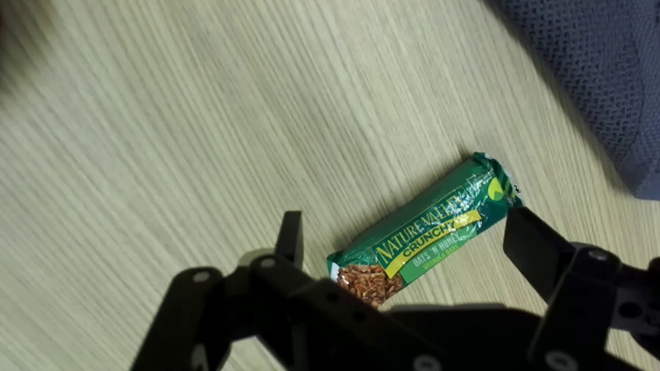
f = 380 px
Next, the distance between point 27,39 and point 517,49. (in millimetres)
Straight line: 261mm.
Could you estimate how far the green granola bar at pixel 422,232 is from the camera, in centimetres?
Estimated at 22.3cm.
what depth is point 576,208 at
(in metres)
Depth: 0.270m.
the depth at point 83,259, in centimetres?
21.5cm.
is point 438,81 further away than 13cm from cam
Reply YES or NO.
YES
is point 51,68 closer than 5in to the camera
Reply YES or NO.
NO
